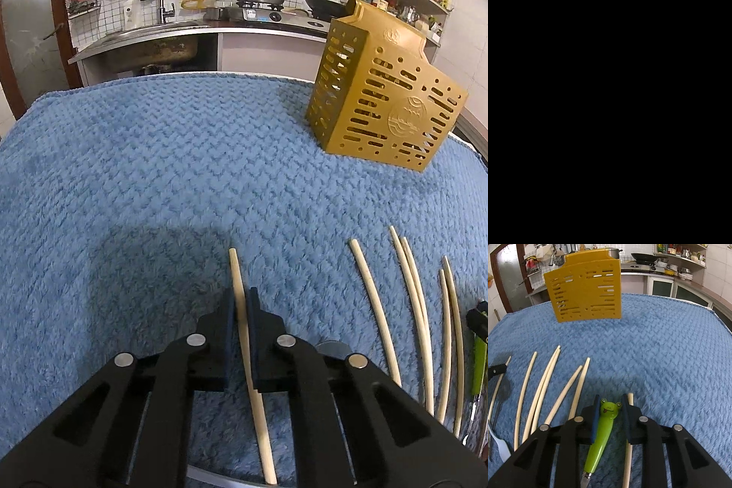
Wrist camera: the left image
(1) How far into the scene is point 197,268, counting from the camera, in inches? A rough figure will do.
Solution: 5 inches
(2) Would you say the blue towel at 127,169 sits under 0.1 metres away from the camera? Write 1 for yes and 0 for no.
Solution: 0
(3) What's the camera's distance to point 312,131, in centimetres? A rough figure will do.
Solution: 22 centimetres
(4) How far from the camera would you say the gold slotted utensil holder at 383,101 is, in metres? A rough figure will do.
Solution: 0.15 metres
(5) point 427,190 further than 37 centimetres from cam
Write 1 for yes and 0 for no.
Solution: 0
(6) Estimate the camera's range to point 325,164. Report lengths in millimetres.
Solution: 197 millimetres
